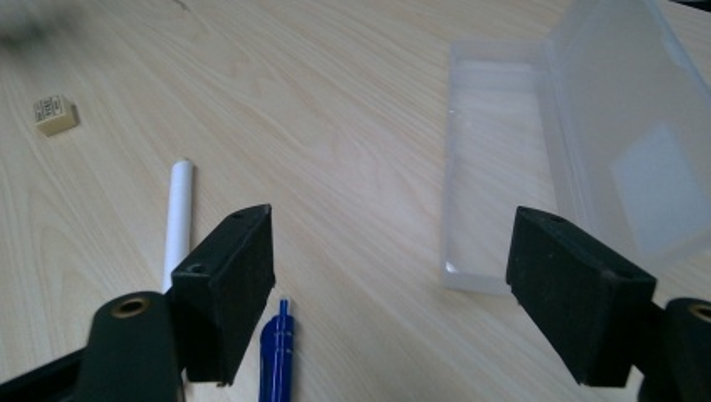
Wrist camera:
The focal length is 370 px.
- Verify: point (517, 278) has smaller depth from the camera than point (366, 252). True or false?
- True
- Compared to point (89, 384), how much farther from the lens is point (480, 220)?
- 16.7 centimetres
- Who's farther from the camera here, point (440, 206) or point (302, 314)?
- Point (440, 206)
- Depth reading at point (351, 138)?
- 26.0 centimetres
